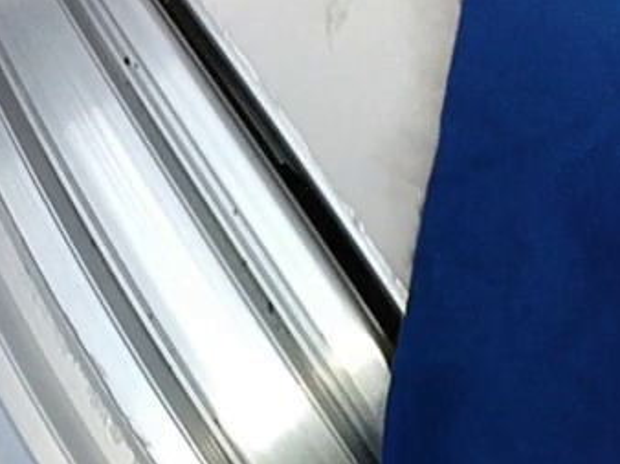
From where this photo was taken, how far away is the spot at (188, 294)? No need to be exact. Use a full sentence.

From the viewpoint of this photo, the spot at (188, 294) is 0.14 meters away.

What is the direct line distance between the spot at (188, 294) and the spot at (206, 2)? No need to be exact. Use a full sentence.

The vector from the spot at (188, 294) to the spot at (206, 2) has a length of 0.07 meters.

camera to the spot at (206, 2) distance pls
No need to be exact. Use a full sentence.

The z-distance from the camera to the spot at (206, 2) is 0.14 meters.

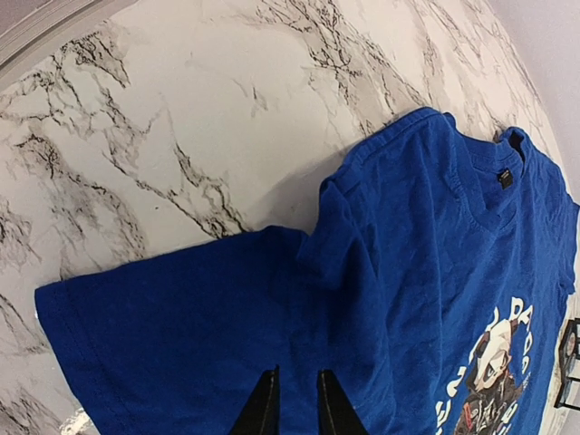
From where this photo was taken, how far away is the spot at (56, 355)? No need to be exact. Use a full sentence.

From the viewpoint of this photo, the spot at (56, 355) is 0.10 meters away.

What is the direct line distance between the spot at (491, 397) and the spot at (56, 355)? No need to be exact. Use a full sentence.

The vector from the spot at (491, 397) to the spot at (56, 355) has a length of 0.37 meters.

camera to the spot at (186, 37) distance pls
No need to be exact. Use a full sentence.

The z-distance from the camera to the spot at (186, 37) is 0.13 meters.

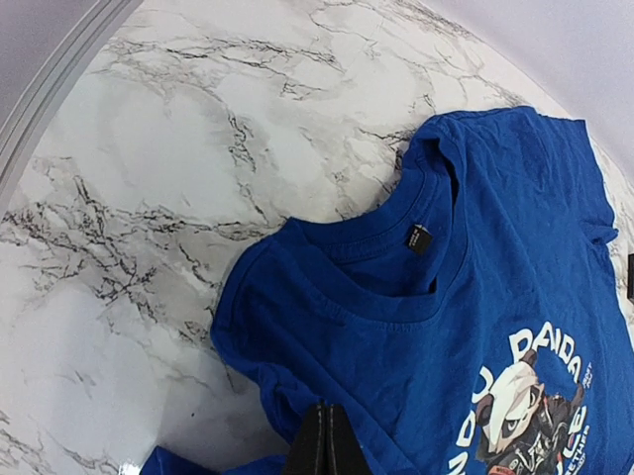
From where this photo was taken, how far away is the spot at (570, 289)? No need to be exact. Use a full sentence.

From the viewpoint of this photo, the spot at (570, 289) is 0.27 meters away.

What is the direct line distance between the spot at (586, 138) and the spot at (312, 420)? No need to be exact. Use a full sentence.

The vector from the spot at (586, 138) to the spot at (312, 420) has a length of 0.50 meters.

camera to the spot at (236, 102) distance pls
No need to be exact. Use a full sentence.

The z-distance from the camera to the spot at (236, 102) is 0.20 meters.

